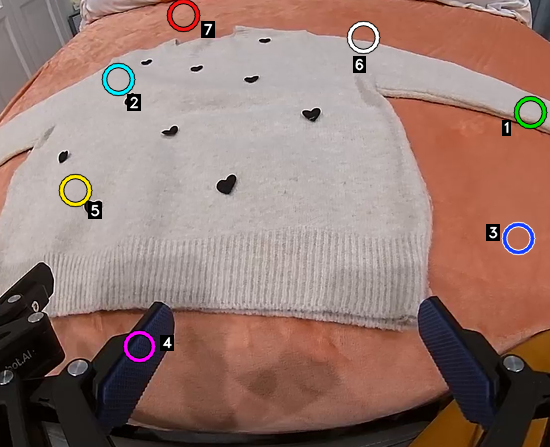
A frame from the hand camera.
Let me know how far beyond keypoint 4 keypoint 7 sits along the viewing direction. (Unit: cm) 59.2 cm
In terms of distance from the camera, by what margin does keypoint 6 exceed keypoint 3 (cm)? 26.4 cm
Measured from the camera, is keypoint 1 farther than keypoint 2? no
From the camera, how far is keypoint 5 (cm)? 29.9 cm
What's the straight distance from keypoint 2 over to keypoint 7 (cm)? 40.7 cm
